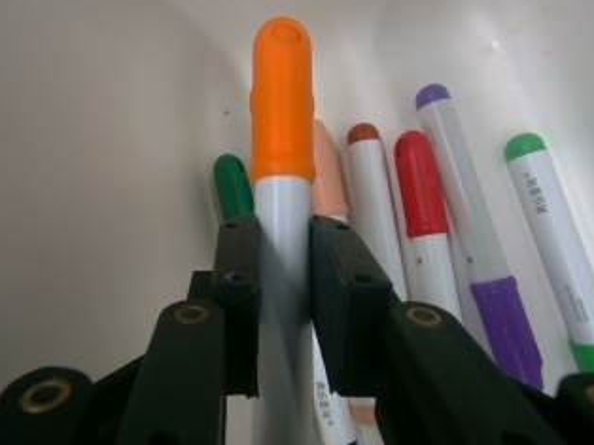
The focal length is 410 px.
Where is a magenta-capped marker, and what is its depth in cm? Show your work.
Pixel: (494, 286)
Edge pixels: (463, 243), (495, 232)
Span in the image = √((495 - 463)² + (243 - 232)²) = 34 px
True span ≈ 1.3 cm
Distance from the camera = focal length × true span / span in the image = 410 × 1.3 / 34 = 15.7 cm
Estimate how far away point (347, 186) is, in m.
0.19
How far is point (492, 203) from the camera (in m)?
0.18
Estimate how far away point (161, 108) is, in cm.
16.7
